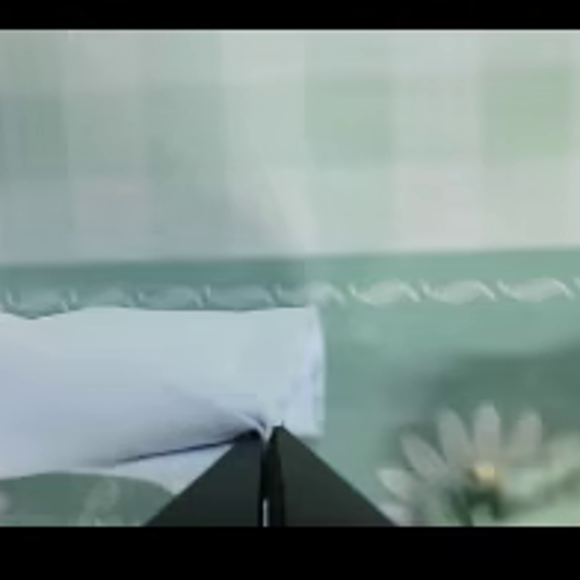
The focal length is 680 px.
Could you estimate how far pixel (x=383, y=205) is from the camera (cm)? A rough figure will do. Write numbers in words. Answer: Thirty-three centimetres
Would you say pixel (x=134, y=202) sits under 27 centimetres away from the camera? Reply YES or NO. Answer: NO
What's the distance between pixel (x=155, y=167) and pixel (x=223, y=158) (cm)? A rough figure will do. Write numbers in words. Answer: Three centimetres
Depth reading at pixel (x=158, y=179) (cm)? A rough figure will do. Write numbers in words. Answer: Thirty-four centimetres
Looking at this photo, what's the depth of pixel (x=173, y=93) (cm)? A rough figure will do. Write numbers in words. Answer: Thirty-three centimetres
